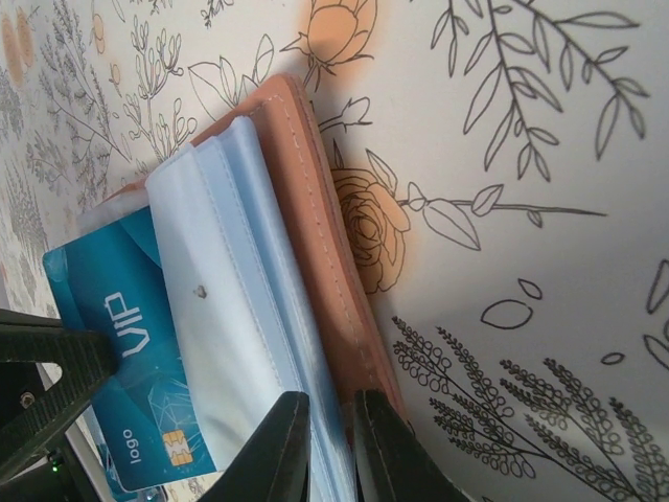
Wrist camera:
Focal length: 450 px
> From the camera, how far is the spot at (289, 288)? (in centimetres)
9.2
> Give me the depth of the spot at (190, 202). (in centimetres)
10.6
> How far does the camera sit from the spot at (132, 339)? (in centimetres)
14.3
